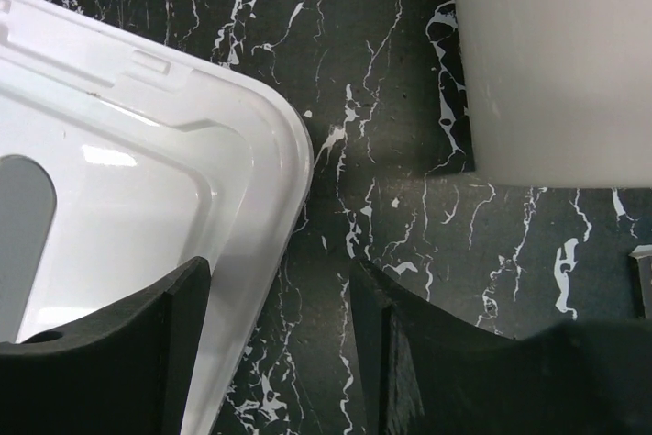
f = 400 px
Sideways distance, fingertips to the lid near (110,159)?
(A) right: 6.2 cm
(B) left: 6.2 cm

(B)

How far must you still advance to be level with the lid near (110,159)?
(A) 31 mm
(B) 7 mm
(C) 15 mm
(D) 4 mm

(A)

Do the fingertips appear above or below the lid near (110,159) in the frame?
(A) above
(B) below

(B)

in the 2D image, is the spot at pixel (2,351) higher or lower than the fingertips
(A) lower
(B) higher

(A)

